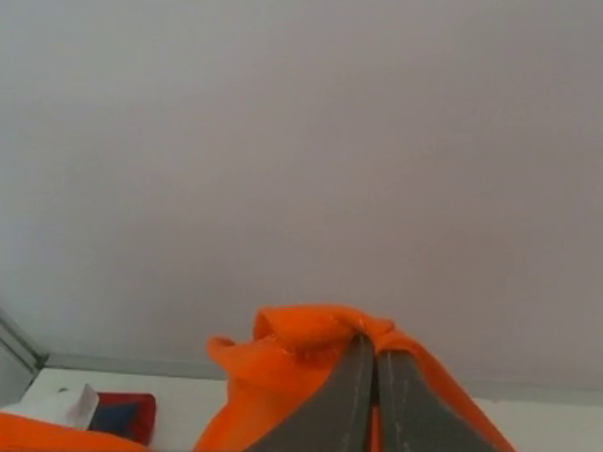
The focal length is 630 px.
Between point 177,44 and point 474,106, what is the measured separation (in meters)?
0.256

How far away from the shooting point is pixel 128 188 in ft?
2.320

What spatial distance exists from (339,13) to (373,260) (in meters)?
0.263

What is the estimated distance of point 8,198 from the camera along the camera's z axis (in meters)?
0.785

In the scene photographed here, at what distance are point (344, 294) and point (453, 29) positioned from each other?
1.103ft

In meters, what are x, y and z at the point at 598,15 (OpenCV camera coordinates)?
(0.209, -0.149, 0.429)

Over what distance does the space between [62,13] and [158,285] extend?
34.9 centimetres

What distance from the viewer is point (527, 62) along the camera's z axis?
18.40 inches

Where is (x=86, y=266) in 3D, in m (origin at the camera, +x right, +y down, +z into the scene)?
(-0.270, 0.052, 0.836)

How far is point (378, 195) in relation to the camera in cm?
60.0

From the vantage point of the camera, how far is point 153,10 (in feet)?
1.799

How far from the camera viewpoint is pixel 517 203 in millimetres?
555

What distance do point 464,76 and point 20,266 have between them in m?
0.660

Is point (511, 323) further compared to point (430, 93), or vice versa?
point (511, 323)

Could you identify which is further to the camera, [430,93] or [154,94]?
[154,94]

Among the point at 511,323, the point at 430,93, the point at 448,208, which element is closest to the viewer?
the point at 430,93

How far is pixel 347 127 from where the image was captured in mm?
560

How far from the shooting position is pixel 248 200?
2.167 ft

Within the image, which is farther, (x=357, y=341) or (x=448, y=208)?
(x=448, y=208)

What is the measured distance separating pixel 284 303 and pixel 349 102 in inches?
11.90

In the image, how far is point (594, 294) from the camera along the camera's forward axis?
0.598 metres

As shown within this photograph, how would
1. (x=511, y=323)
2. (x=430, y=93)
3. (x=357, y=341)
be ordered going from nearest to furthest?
(x=357, y=341) < (x=430, y=93) < (x=511, y=323)

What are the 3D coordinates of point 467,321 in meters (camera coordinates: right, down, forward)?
(0.187, 0.105, 0.682)
